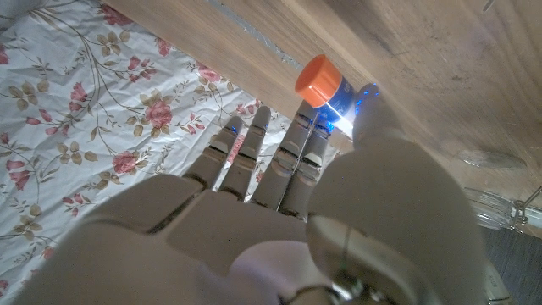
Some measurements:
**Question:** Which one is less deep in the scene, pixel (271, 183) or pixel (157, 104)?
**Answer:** Pixel (271, 183)

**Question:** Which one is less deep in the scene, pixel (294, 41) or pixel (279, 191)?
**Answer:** Pixel (279, 191)

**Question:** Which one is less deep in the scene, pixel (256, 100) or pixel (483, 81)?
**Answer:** Pixel (483, 81)

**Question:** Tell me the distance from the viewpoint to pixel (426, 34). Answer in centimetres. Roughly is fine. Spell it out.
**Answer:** Fifteen centimetres

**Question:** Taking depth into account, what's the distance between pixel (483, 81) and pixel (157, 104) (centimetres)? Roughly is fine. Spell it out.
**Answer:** Fifty-four centimetres

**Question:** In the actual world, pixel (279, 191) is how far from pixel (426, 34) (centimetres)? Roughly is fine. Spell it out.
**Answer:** Seventeen centimetres

